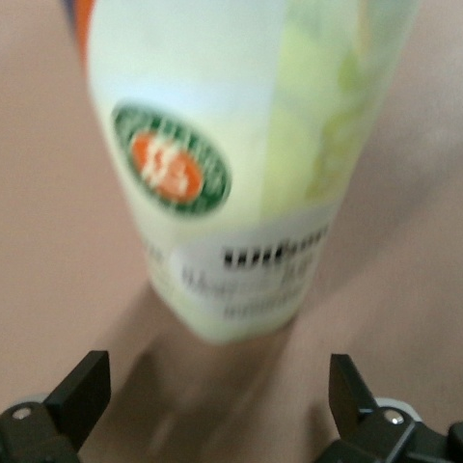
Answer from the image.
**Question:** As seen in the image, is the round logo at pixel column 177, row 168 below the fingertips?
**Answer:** No.

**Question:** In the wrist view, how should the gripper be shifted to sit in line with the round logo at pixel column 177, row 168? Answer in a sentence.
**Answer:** 0.4 centimeters left and 8.4 centimeters up should do it.

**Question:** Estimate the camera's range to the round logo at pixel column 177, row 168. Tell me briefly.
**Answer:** About 7.9 centimeters.

